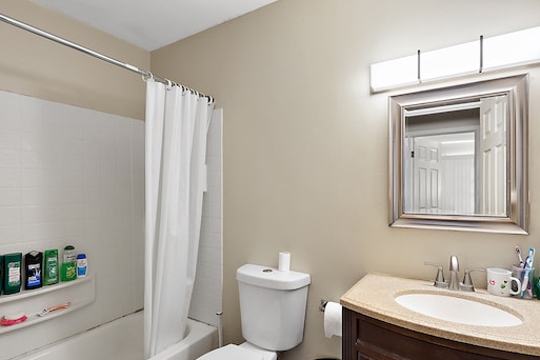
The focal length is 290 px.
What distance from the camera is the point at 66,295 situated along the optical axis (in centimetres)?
195

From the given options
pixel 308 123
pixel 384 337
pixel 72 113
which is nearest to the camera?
pixel 384 337

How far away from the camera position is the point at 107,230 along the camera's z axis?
7.21 ft

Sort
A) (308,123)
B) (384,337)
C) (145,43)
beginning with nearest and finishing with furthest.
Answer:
(384,337), (308,123), (145,43)

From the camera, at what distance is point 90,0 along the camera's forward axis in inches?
75.7

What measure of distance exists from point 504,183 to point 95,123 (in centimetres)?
245

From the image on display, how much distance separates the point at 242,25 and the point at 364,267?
172cm

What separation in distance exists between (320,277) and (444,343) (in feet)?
2.68

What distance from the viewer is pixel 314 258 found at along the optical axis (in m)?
1.65

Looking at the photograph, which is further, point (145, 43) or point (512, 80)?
point (145, 43)

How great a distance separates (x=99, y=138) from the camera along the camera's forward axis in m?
2.19

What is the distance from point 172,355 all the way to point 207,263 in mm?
608

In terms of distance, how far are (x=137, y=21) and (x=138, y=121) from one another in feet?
2.32

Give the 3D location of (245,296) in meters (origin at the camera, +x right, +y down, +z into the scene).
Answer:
(-0.14, 0.69, 1.71)

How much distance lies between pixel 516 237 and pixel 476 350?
577 mm

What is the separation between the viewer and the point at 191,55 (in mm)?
2301

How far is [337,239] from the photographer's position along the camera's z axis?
61.9 inches

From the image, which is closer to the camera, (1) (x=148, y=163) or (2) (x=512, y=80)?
(2) (x=512, y=80)

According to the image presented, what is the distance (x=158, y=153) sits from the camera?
1.75 metres

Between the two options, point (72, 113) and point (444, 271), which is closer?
point (444, 271)

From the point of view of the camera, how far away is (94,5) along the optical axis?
198 centimetres

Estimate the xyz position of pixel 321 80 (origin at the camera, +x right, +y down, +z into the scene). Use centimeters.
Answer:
(30, -56, 166)

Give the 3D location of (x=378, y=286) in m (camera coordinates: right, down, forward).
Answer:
(0.48, 0.47, 1.24)
